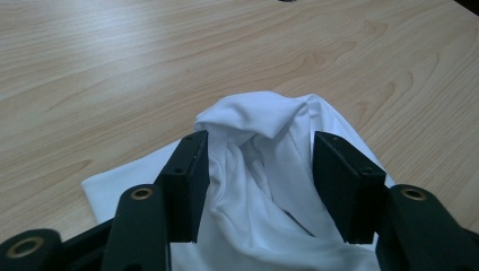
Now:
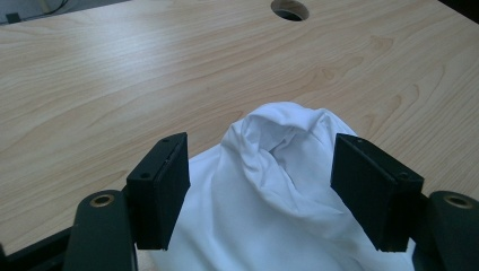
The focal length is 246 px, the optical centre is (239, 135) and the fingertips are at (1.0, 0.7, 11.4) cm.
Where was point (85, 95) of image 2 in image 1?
[45, 74]
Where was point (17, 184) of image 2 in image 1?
out of view
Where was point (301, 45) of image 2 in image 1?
[290, 27]
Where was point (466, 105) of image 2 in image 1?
[459, 94]
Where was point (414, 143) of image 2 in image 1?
[407, 133]
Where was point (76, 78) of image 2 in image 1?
[35, 55]
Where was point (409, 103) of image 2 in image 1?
[403, 91]
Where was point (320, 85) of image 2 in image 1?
[310, 69]
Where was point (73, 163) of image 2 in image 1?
[28, 151]
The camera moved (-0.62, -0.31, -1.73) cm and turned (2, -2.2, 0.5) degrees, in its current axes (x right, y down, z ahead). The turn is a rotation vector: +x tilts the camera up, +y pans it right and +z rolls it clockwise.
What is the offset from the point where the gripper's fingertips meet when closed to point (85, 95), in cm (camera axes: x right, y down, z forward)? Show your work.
Same point in image 1: (45, 74)
Lens distortion: small
With the camera's turn undone = (45, 74) rotated by (-2, 2.2, -0.5) degrees = (61, 86)
Parallax in x = 61 - 85 = -24 px
Pixels from centre = 61 - 239 = -178 px
Depth = (focal length * move right - pixels from centre * move ahead) / parallax = (246 * (-0.62) - (-178) * (-1.73)) / (-24) = (-152.52 - 307.94) / (-24) = -460.46 / (-24) = 19.2 cm
Right of the camera ≈ -12.2 cm
Down from the camera ≈ -3.2 cm
Offset = (right, down, depth) - fingertips = (-12.2, -3.2, 19.2) - (1.0, 0.7, 11.4) = (-13.2, -3.9, 7.8) cm
Between the fingers? no
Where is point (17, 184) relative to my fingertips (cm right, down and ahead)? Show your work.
Same point in image 1: out of view, so can't triangulate
Depth ≈ 15.0 cm
Right of the camera ≈ -13.7 cm
Down from the camera ≈ 3.0 cm
Offset = (right, down, depth) - fingertips = (-13.7, 3.0, 15.0) - (1.0, 0.7, 11.4) = (-14.7, 2.3, 3.6) cm
Between the fingers? no
